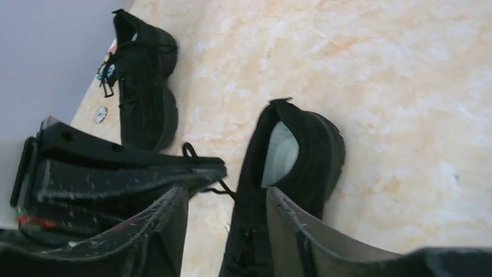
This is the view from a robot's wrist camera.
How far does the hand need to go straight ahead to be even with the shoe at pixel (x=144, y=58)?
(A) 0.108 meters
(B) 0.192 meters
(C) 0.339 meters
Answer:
(C)
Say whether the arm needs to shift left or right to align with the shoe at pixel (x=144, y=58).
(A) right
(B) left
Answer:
(B)
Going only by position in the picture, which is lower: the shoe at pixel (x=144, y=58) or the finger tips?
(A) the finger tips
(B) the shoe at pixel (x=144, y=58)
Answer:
(A)
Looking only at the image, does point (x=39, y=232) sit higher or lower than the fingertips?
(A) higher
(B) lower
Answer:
(B)
